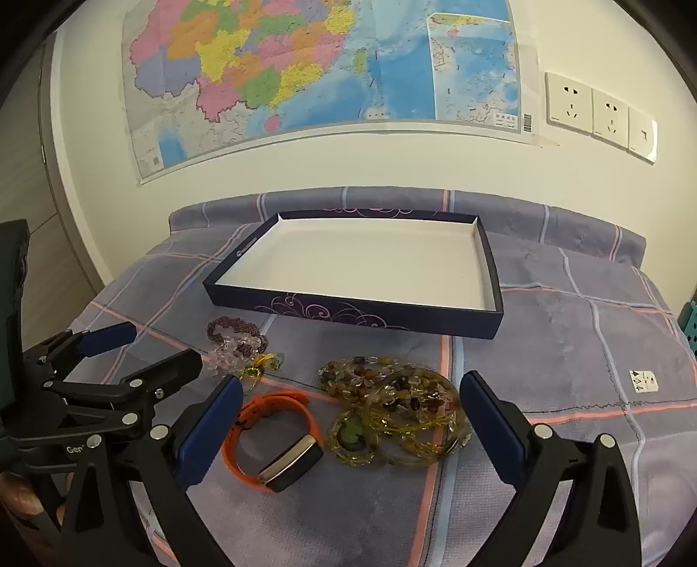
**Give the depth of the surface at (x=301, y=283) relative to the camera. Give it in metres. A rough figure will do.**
0.29 metres.

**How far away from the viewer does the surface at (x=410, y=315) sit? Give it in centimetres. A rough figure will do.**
About 21 centimetres from the camera.

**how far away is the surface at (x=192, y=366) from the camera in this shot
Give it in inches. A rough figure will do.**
It's roughly 5 inches from the lens.

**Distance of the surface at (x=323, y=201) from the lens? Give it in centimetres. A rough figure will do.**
It's about 43 centimetres away.

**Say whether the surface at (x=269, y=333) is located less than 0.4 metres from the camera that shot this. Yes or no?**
Yes

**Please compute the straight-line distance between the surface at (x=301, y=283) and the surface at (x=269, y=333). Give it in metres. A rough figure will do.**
About 0.07 metres.

